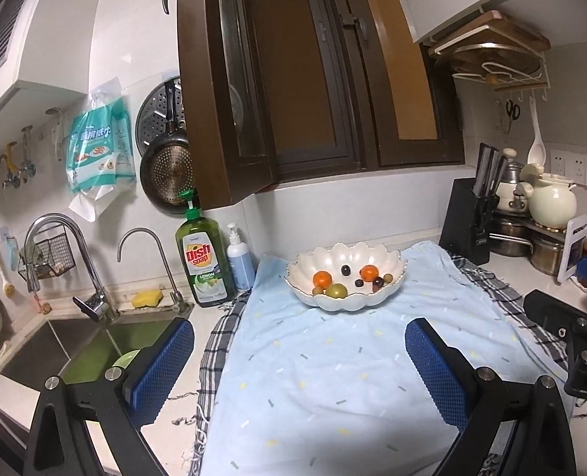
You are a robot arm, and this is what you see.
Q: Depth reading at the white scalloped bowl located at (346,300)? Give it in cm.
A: Somewhere near 45.4 cm.
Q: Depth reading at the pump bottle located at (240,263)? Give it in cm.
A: Roughly 63.7 cm.
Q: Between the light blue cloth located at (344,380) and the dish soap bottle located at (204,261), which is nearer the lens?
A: It's the light blue cloth.
